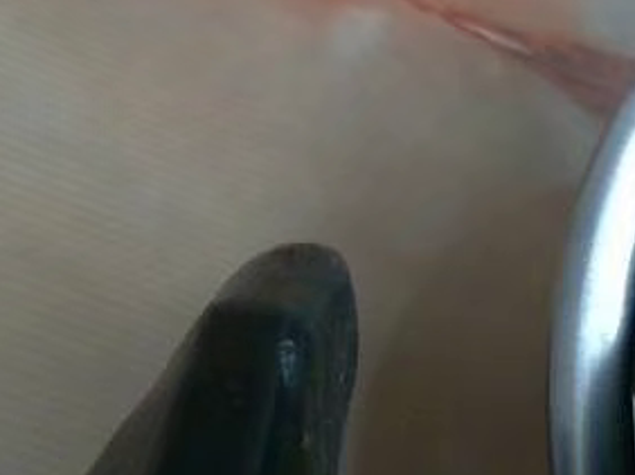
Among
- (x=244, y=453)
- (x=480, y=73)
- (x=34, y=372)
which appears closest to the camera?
(x=244, y=453)

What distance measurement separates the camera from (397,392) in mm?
117

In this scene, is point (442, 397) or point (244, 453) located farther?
point (442, 397)

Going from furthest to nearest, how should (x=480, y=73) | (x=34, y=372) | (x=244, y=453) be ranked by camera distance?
(x=480, y=73)
(x=34, y=372)
(x=244, y=453)

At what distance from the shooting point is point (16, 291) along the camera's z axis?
11.4cm

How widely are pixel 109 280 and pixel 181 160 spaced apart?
1.9 centimetres

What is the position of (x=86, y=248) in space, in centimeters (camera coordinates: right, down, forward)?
(-2.8, 0.1, 11.7)

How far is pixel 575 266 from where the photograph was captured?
87 mm

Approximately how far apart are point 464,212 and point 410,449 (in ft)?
0.113

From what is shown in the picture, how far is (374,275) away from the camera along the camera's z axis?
4.83 inches

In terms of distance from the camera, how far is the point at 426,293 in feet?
0.404

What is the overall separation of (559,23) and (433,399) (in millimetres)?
66

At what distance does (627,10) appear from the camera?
0.147 m

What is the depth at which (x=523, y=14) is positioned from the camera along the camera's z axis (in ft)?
0.468

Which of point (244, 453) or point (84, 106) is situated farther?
point (84, 106)

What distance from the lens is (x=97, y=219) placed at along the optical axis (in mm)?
119

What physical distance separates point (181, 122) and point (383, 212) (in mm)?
30

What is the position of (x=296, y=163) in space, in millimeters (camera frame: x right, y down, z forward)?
(-3, -10, 127)

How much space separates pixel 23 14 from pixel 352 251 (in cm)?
5.5

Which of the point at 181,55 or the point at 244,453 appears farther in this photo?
the point at 181,55

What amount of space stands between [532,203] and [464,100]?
1.9 centimetres

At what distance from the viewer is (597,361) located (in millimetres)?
83

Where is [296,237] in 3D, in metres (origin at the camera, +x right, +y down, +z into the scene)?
(-0.003, 0.000, 0.123)
